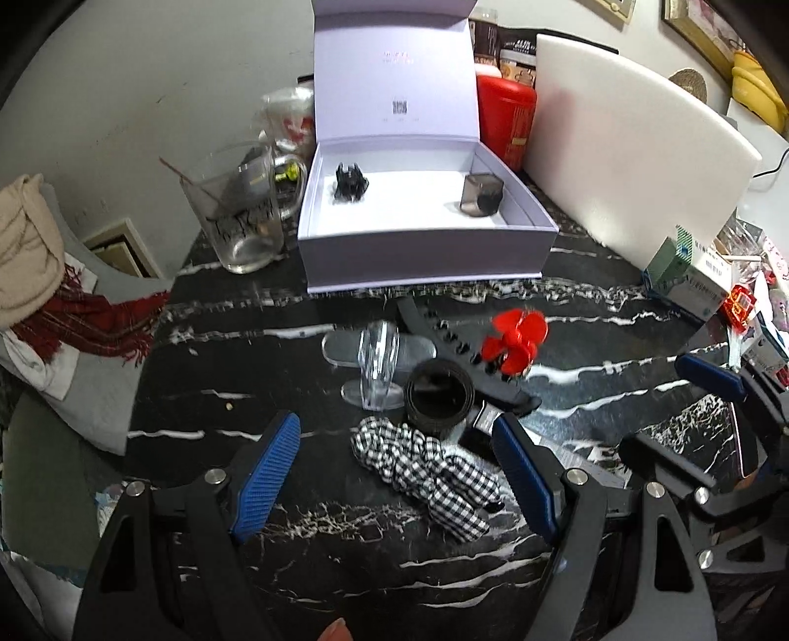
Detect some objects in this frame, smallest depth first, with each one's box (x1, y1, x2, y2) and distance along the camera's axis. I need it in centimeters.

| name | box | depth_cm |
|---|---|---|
| checkered fabric scrunchie | [351, 417, 501, 541] | 15.5 |
| black tape roll | [404, 358, 474, 435] | 17.8 |
| glass mug | [180, 141, 307, 274] | 19.6 |
| red plastic bottle | [476, 76, 537, 171] | 31.1 |
| white gift box | [298, 0, 558, 292] | 31.3 |
| black claw clip | [334, 163, 369, 202] | 32.8 |

